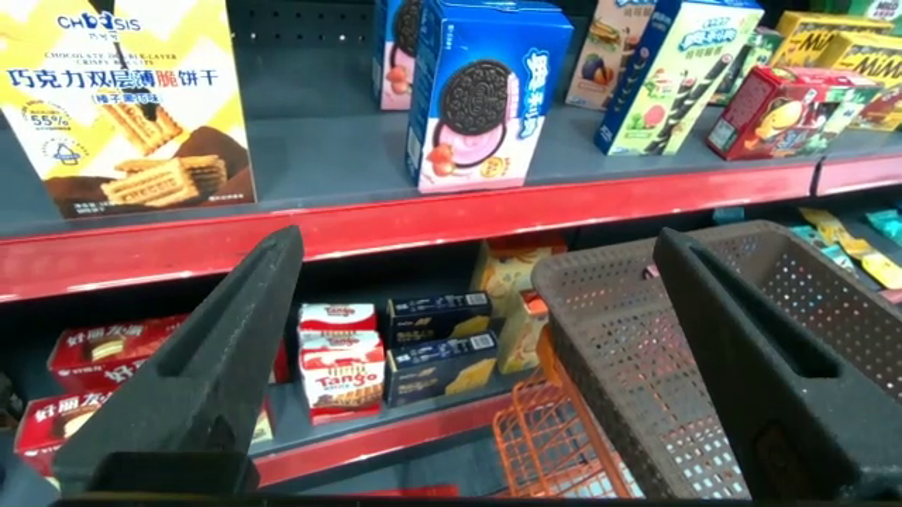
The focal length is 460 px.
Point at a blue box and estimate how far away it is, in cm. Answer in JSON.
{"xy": [493, 44], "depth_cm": 31.2}
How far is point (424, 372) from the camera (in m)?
0.654
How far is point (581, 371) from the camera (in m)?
0.410
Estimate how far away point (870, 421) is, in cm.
6.9
